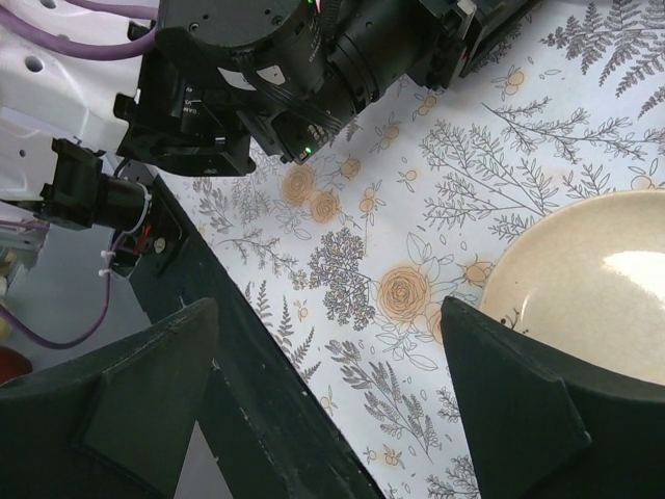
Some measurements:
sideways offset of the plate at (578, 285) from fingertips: 13.8 centimetres right
